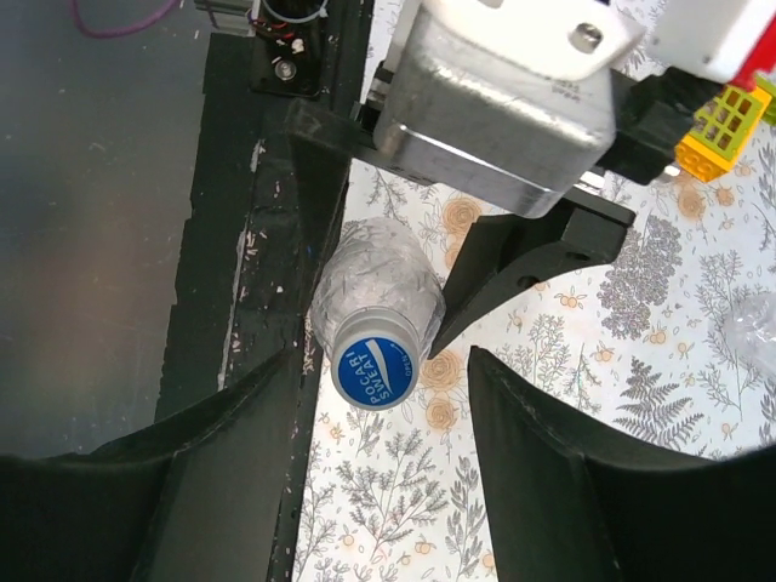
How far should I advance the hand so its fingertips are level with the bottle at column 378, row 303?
36 mm.

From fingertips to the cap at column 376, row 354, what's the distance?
7 mm.

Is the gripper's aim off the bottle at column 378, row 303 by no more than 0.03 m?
Yes.

